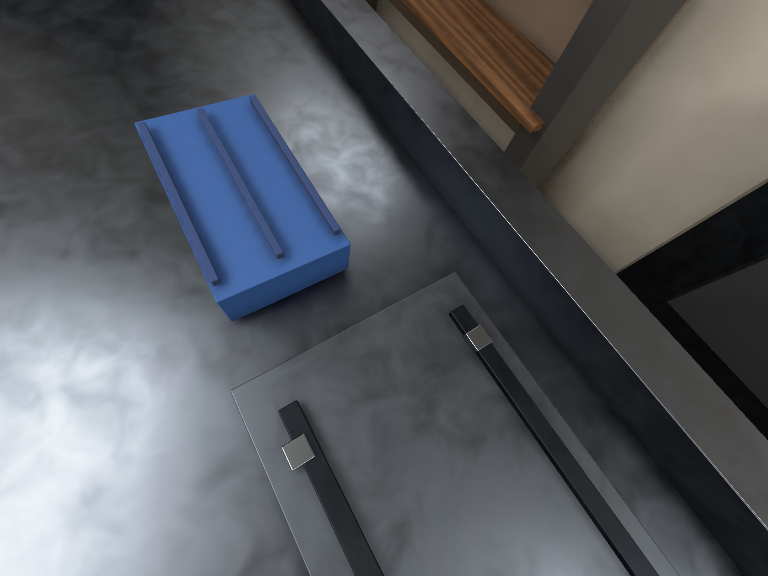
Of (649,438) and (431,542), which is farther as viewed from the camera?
(649,438)

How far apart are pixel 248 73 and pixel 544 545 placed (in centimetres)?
88.6

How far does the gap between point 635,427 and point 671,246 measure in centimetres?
88.5

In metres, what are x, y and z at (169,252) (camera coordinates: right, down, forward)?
(-0.309, -0.051, 0.485)

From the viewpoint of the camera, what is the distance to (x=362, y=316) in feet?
1.593

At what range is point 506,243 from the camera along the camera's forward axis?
51.6cm

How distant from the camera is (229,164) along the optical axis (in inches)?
18.24

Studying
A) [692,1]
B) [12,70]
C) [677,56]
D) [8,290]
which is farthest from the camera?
[677,56]

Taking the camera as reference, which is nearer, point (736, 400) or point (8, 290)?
point (8, 290)

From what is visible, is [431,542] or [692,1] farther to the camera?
[692,1]

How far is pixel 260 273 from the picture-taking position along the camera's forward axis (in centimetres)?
41.6

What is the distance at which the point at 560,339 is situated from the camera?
0.506 metres

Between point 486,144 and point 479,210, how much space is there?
0.118 metres

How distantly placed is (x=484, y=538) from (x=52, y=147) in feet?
2.684

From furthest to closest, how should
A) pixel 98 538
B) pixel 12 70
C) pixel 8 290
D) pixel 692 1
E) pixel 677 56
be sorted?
1. pixel 677 56
2. pixel 692 1
3. pixel 12 70
4. pixel 8 290
5. pixel 98 538

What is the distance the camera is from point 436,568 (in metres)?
0.349

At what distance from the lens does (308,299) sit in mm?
485

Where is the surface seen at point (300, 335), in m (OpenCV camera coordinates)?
(-0.114, 0.065, 0.461)

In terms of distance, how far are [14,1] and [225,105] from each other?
0.565 metres

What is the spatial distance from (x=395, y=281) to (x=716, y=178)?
54.74 inches

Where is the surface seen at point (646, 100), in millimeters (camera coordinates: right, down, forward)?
(985, -704, 1266)

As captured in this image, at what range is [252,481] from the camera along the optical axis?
38.3cm

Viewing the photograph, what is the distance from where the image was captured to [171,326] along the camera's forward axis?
1.451 ft
